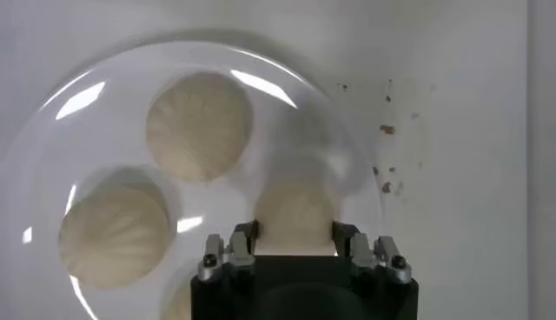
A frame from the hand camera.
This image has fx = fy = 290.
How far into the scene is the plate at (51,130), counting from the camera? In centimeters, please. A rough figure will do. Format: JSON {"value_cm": 23}
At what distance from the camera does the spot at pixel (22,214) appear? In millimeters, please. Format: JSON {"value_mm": 235}
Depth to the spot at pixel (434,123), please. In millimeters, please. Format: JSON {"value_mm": 282}
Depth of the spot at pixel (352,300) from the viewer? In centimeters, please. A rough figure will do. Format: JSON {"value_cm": 13}
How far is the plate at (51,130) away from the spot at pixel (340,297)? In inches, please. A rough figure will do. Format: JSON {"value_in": 10}
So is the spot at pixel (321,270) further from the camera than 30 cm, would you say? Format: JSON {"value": false}
